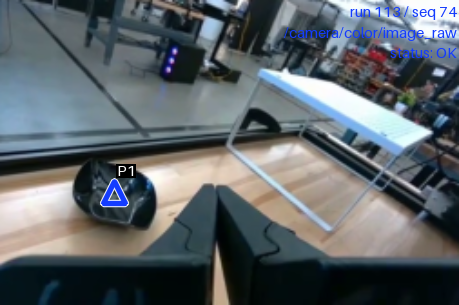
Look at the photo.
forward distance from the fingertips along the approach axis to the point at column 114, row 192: 6.7 in
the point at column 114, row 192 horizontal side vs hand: Left
